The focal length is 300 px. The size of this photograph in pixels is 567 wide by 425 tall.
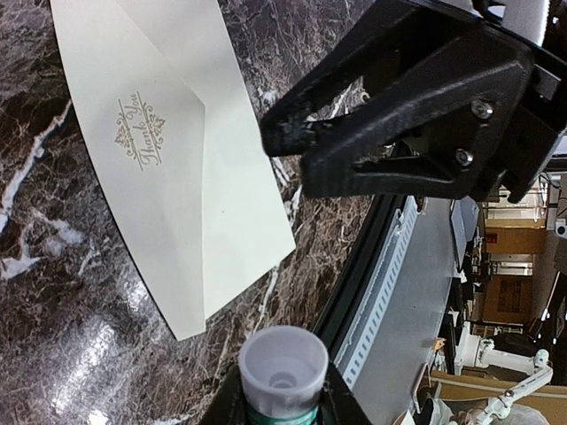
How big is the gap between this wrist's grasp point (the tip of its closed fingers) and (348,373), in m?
0.245

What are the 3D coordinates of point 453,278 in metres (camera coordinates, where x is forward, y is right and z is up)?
(0.712, 0.477, -0.175)

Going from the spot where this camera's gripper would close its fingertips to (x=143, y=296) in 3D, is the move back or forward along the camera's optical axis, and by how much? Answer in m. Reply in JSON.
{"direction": "forward", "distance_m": 0.051}

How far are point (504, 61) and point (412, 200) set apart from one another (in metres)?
0.394

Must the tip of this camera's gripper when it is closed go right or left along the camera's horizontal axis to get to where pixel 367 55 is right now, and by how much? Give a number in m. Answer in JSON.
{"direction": "right", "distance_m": 0.026}

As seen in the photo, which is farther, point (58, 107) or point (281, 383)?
point (58, 107)

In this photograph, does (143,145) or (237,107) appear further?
(237,107)

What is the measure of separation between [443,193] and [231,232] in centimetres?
12.3

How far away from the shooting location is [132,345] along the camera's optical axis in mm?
136

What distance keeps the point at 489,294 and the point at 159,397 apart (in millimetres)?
5517

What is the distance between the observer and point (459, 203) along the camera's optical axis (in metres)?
0.721

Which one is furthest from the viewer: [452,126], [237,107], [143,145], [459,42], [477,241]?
[477,241]

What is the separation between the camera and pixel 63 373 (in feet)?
0.351

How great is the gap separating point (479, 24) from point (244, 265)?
0.587 feet

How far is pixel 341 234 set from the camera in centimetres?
28.2

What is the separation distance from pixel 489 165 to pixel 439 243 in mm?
549

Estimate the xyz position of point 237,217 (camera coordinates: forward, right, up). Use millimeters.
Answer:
(189, -24, -2)

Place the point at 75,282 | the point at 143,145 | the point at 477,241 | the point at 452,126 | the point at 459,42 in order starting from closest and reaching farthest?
the point at 459,42 → the point at 452,126 → the point at 75,282 → the point at 143,145 → the point at 477,241

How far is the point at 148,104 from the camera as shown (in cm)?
14.4

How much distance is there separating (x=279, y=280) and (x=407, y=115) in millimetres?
166

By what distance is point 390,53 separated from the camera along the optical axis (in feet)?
0.292

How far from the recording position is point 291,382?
0.236 feet

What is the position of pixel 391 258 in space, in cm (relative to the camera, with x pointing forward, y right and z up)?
(36.7, 14.7, -5.8)

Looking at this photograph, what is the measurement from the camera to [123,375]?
0.426ft

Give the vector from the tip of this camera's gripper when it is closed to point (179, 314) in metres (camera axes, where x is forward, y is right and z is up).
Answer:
(0.063, -0.056, -0.002)

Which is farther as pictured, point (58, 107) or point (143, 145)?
point (143, 145)

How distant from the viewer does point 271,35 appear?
0.215 meters
